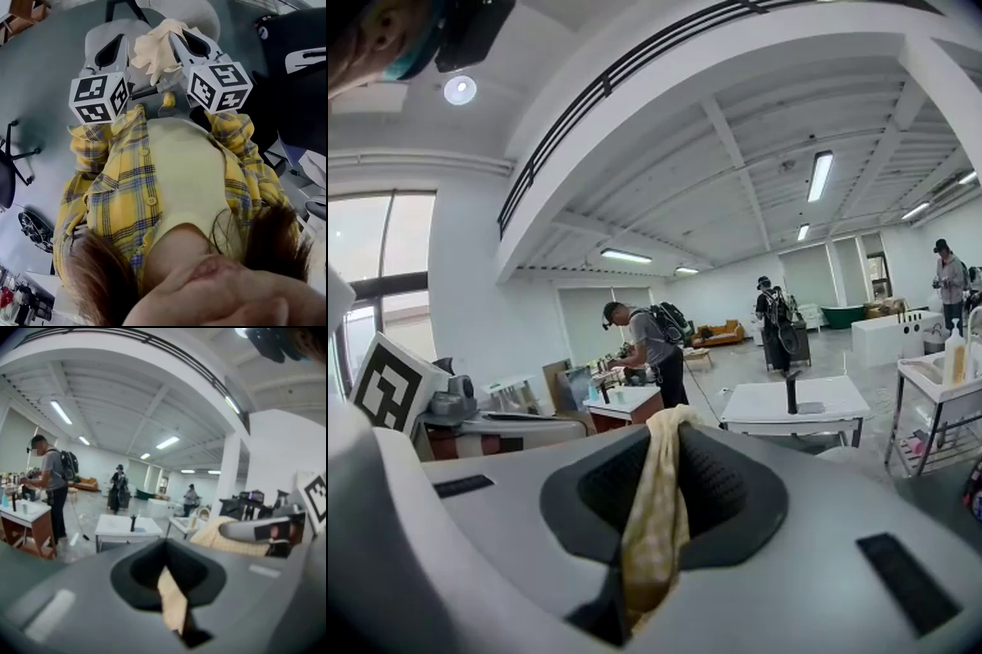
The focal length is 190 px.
Q: Guess how far the surface at (548, 319) is from the lens. Use m.
A: about 3.63 meters
Q: Which object, the surface at (597, 312) or the surface at (570, 263), has more distance to the camera?
A: the surface at (597, 312)
Q: What's the camera's distance to the surface at (832, 314), in m?
A: about 3.84 meters
Q: Given the surface at (791, 281) and the surface at (808, 385), return the one farther from the camera.
A: the surface at (791, 281)
